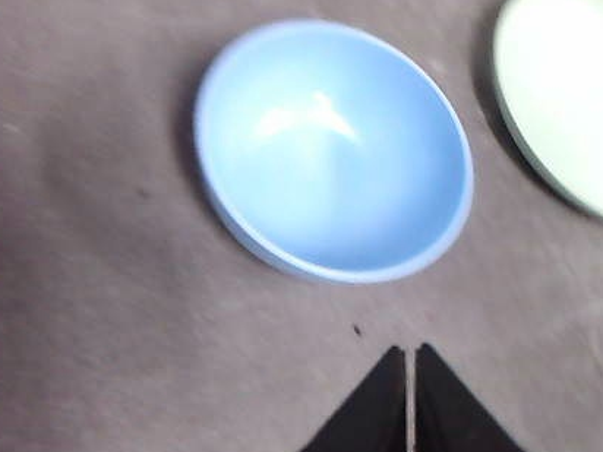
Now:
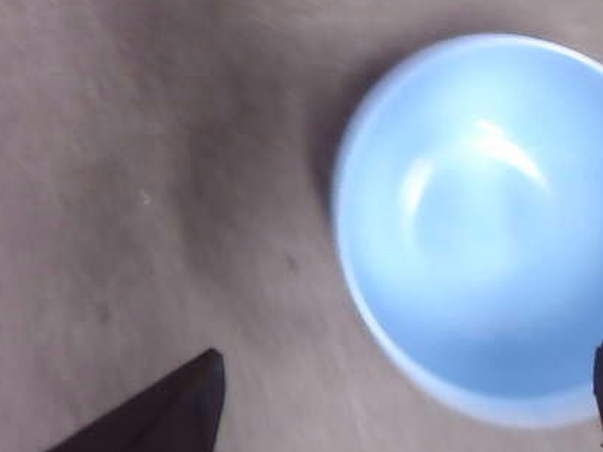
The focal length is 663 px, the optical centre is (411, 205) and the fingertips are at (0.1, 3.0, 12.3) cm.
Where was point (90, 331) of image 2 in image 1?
out of view
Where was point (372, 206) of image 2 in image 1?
[224, 139]
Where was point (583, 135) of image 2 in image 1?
[393, 112]
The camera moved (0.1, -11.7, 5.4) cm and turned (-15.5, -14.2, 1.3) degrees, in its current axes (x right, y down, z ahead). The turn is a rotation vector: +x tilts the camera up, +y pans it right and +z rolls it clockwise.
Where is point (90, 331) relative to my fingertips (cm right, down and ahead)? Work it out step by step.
Match in image 1: out of view, so can't triangulate
Estimated depth ≈ 25.8 cm
Right of the camera = (x - centre x) * depth / focal length = (90 - 411) * 25.8 / 663 = -12.5 cm
Down from the camera = (y - centre y) * depth / focal length = (331 - 205) * 25.8 / 663 = 4.9 cm
Offset = (right, down, depth) - fingertips = (-12.5, 4.9, 25.8) - (0.1, 3.0, 12.3) = (-12.6, 1.9, 13.5) cm
Between the fingers? no
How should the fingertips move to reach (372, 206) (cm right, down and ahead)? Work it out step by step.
Match in image 1: (224, 139)
Lens distortion: small
Without the rotation = (224, 139) rotated by (15.5, 14.2, -1.3) degrees = (384, -44)
Disparity in y = -44 - 206 = -250 px
Pixels from centre = -44 - 205 = -249 px
Depth = (focal length * move down - pixels from centre * move ahead) / disparity = (663 * (-11.7) - (-249) * 5.4) / (-250) = (-7757.1 - (-1344.6)) / (-250) = -6412.5 / (-250) = 25.6 cm
Right of the camera = (x - centre x) * depth / focal length = (372 - 411) * 25.6 / 663 = -1.5 cm
Down from the camera = (y - centre y) * depth / focal length = (206 - 205) * 25.6 / 663 = 0.0 cm
Offset = (right, down, depth) - fingertips = (-1.5, 0.0, 25.6) - (0.1, 3.0, 12.3) = (-1.6, -3.0, 13.3) cm
Between the fingers? no
